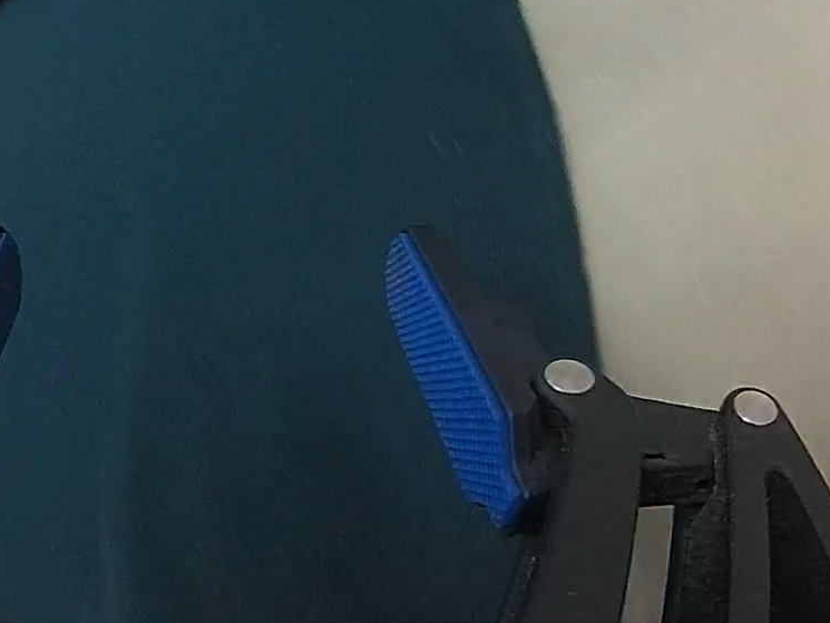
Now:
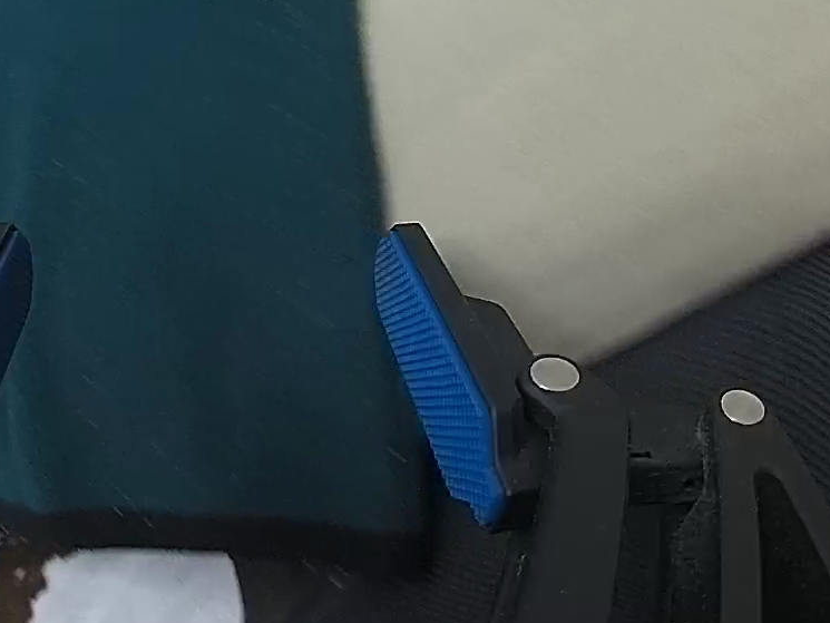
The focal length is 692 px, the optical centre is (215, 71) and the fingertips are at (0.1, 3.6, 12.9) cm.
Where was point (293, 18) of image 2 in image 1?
[489, 184]
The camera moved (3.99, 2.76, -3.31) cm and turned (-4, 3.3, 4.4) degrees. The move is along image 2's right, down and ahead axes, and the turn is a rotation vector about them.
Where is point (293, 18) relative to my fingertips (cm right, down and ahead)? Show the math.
Match in image 1: (489, 184)
Lens distortion: too large to triangulate
Depth by eye ≈ 20.6 cm
Right of the camera = (x - centre x) · depth / focal length = (293 - 215) · 20.6 / 692 = 2.3 cm
Down from the camera = (y - centre y) · depth / focal length = (18 - 71) · 20.6 / 692 = -1.6 cm
Offset = (right, down, depth) - fingertips = (2.3, -1.6, 20.6) - (0.1, 3.6, 12.9) = (2.2, -5.2, 7.7) cm
Is that point where the fingertips would close? no
